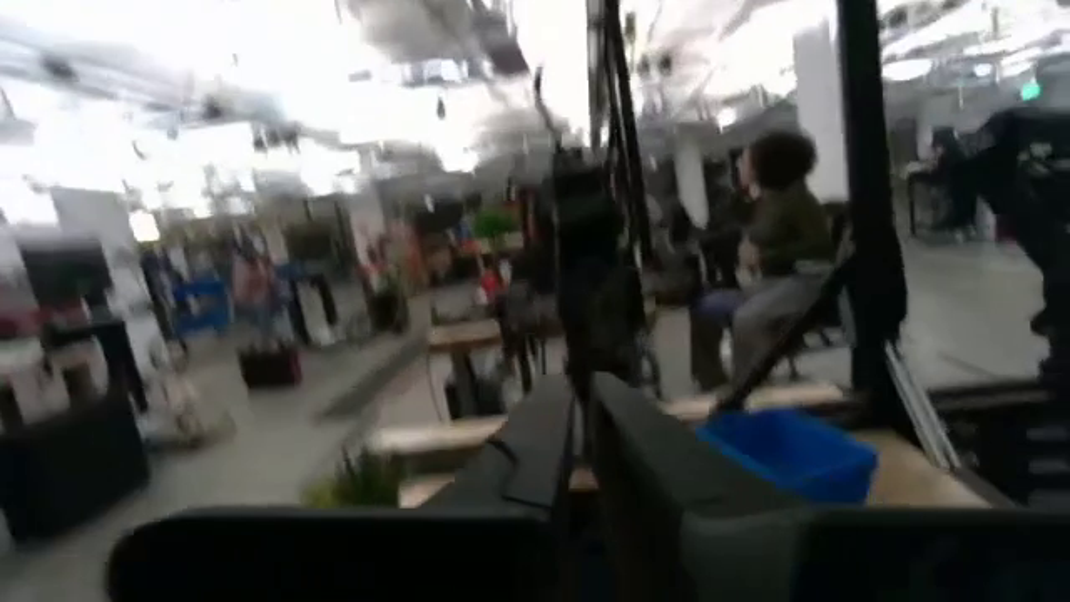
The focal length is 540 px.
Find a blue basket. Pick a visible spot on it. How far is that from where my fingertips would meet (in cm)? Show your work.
Where the fingertips would meet: at (588, 400), depth ≈ 11.0 cm
Blue basket: at (789, 448), depth ≈ 59.7 cm
Ahead = object depth − fingertip depth = 59.7 − 11.0 = 48.7 cm
Right of the fingertips ≈ 26.8 cm
Down from the fingertips ≈ 14.0 cm
Straight-line distance = √(ahead² + right² + down²) = √(48.7² + 26.8² + 14.0²) = 57.3 cm
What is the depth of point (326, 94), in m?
4.717
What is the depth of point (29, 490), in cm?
255.2
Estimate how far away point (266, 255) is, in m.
4.886
